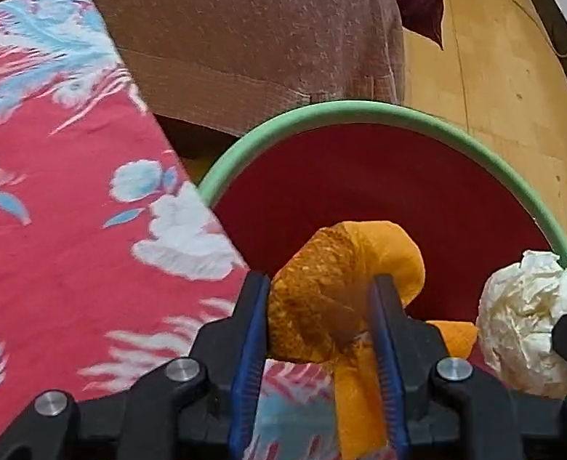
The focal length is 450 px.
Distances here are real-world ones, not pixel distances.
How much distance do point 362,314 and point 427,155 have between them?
204mm

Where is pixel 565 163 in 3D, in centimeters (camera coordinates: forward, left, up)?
(110.0, -81.3, 17.2)

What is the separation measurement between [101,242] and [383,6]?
0.550 metres

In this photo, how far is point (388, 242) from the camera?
12.6 cm

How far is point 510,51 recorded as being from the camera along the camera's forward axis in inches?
54.12

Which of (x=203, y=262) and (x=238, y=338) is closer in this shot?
(x=238, y=338)

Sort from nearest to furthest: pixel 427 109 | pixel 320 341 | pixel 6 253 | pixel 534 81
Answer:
pixel 320 341 < pixel 6 253 < pixel 427 109 < pixel 534 81

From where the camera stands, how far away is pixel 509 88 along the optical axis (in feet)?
4.074

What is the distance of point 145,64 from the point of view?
2.120ft

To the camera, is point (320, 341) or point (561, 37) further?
point (561, 37)

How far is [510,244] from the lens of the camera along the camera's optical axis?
0.289 metres

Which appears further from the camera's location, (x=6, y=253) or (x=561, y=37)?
(x=561, y=37)

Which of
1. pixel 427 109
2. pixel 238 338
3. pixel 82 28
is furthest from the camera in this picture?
pixel 427 109

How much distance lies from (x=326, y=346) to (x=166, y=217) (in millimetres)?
105

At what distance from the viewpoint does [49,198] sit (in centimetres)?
18.8

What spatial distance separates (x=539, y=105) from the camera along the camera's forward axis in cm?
122.9

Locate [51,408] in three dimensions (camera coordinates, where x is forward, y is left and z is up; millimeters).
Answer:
(70, 43, -34)

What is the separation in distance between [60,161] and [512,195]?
27.5cm

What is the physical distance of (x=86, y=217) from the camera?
7.33 inches

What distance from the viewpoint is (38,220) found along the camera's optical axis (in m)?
0.181

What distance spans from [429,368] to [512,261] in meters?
0.249

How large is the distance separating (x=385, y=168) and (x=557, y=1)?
1.846m

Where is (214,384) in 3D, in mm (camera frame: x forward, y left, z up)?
(80, 13, -29)
